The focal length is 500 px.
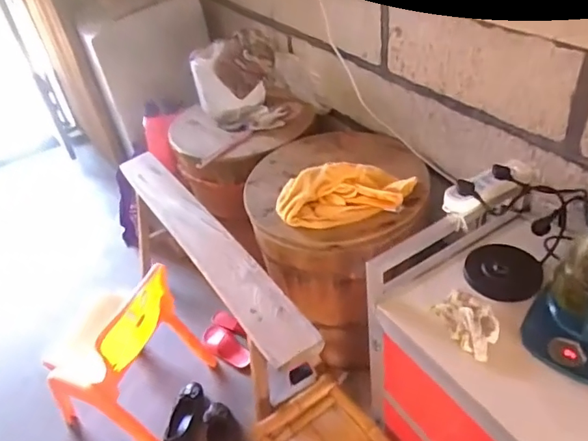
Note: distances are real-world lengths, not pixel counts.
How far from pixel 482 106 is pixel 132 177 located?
1.220 meters

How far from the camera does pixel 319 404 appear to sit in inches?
50.75

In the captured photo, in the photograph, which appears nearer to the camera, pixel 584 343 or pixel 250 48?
pixel 584 343

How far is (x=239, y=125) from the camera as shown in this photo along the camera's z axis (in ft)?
5.604

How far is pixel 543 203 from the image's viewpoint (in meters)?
1.093

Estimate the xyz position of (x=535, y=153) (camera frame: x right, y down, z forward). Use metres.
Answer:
(0.533, -0.149, 1.100)

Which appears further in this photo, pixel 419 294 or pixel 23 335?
pixel 23 335

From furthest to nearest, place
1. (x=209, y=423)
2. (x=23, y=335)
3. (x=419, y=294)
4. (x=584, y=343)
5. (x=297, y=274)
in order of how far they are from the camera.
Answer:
(x=23, y=335) > (x=209, y=423) > (x=297, y=274) > (x=419, y=294) > (x=584, y=343)

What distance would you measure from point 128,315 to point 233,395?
59.4 cm

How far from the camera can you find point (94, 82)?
101.71 inches

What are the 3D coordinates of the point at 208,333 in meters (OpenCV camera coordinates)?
(-0.313, 0.412, 1.823)

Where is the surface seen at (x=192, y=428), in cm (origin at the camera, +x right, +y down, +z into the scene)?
(-31.3, 64.3, 154.4)

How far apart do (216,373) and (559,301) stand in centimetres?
123.4

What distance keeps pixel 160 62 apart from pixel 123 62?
184mm

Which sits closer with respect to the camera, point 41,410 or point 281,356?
point 281,356

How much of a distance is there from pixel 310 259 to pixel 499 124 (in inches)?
21.52

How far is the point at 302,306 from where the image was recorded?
1.366 metres

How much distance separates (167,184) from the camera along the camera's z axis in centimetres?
163.7

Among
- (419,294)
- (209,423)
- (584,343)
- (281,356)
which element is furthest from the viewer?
(209,423)

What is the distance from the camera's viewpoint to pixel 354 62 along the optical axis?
5.017ft

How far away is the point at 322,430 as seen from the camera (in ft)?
3.996

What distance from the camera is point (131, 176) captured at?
1820 millimetres

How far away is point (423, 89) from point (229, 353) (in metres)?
1.112
